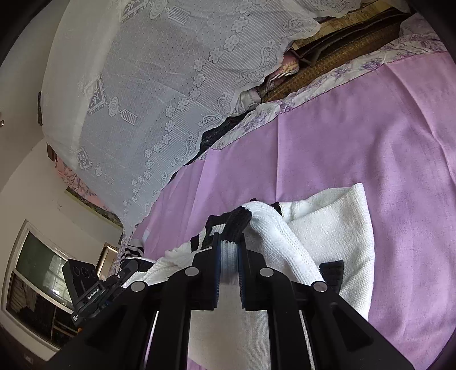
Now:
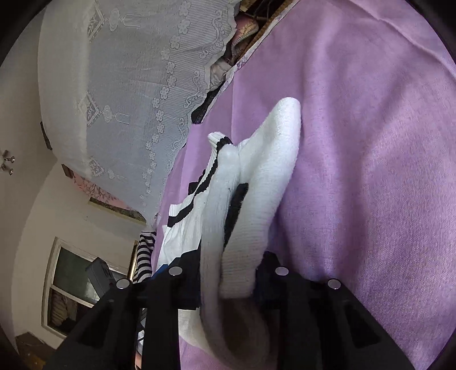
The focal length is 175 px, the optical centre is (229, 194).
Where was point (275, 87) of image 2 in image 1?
[335, 158]
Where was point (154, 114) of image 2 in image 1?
[164, 123]
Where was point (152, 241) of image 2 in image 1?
[138, 257]
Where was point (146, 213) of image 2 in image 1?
[125, 219]
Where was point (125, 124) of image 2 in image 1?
[130, 124]
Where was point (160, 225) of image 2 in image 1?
[149, 242]
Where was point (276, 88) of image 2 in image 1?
[337, 160]
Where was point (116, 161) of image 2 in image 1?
[108, 159]
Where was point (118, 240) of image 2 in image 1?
[88, 238]
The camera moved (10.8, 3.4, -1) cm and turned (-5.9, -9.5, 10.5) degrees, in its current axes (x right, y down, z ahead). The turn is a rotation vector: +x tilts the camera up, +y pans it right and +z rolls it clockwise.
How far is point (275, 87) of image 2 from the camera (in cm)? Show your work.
In image 1: (335, 158)
Lens distortion: too large to triangulate
Depth: about 18.1 cm
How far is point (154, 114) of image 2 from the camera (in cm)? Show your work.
In image 1: (164, 123)
Lens distortion: too large to triangulate
Depth: about 62.4 cm
